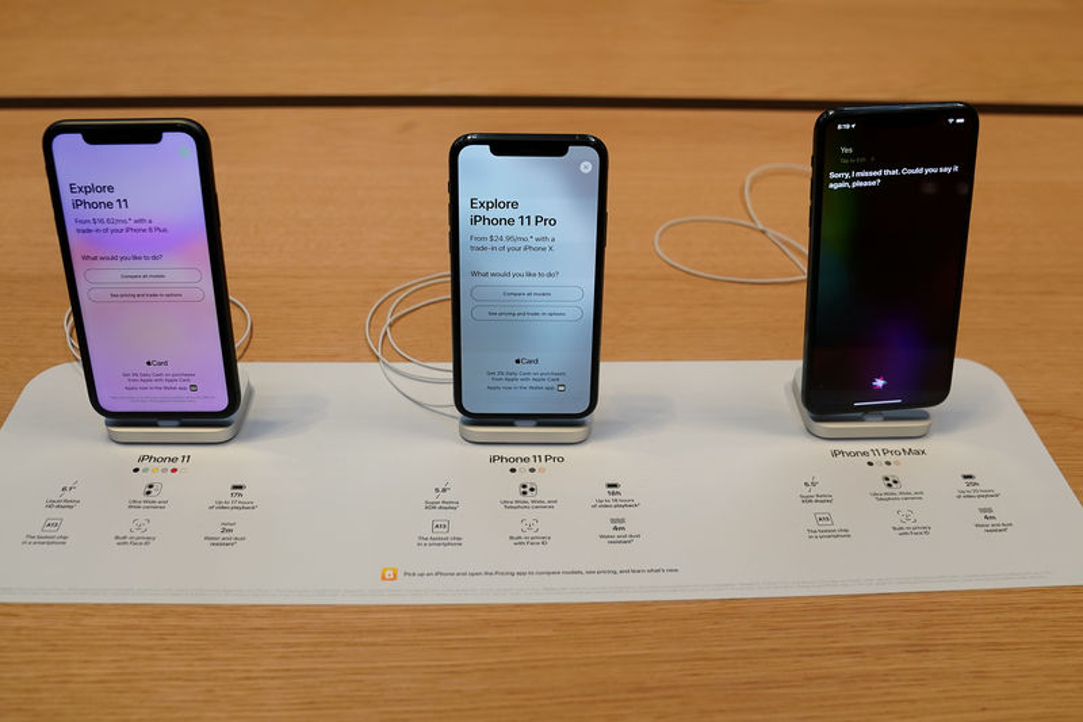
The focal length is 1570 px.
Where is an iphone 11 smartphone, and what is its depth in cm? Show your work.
Pixel: (144, 266)
Edge pixels: (114, 122), (176, 417)
Apparent size = √((176 - 114)² + (417 - 122)²) = 301 px
Real size ≈ 14.0 cm
Distance from the camera = focal length × real size / apparent size = 1570 × 14.0 / 301 = 73.0 cm
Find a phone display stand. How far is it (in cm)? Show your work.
Pixel: (183, 427)
Edge pixels: (110, 438), (247, 413)
Apparent size = √((247 - 110)² + (438 - 413)²) = 139 px
Real size ≈ 6.7 cm
Distance from the camera = focal length × real size / apparent size = 1570 × 6.7 / 139 = 75.7 cm
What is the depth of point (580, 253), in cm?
73.1
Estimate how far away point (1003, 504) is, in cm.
73.1
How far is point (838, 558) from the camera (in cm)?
70.1
